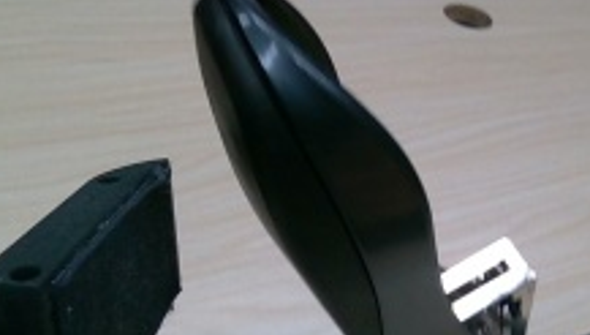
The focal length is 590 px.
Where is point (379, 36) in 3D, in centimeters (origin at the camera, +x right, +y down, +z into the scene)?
(7.4, -11.4, 51.3)

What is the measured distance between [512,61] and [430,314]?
445mm

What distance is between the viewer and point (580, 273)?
0.33 meters

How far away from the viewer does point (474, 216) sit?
0.36 meters

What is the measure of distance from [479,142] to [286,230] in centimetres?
34.0

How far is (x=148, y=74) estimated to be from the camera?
431 millimetres

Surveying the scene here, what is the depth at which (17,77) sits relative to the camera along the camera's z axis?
41.2 cm

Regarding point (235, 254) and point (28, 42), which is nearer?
point (235, 254)

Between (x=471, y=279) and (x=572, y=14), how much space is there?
0.53m

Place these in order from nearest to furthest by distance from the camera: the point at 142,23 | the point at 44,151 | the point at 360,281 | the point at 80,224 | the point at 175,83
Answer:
the point at 80,224, the point at 360,281, the point at 44,151, the point at 175,83, the point at 142,23

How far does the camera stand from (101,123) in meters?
0.39

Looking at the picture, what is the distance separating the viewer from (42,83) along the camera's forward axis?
0.41m

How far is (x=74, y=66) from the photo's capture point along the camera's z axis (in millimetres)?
428

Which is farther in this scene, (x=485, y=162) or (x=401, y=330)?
(x=485, y=162)

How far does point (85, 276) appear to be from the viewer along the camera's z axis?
2.95 inches

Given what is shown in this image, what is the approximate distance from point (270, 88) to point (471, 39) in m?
0.48

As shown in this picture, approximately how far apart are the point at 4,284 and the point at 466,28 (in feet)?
1.77

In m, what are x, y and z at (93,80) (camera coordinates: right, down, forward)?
(-0.134, -0.058, 0.419)

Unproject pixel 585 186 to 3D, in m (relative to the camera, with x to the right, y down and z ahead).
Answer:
(0.205, 0.013, 0.394)

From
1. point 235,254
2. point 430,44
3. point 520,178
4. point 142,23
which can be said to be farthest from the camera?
point 430,44

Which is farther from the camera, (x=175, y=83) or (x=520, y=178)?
(x=175, y=83)

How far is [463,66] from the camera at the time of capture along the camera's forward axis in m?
0.49
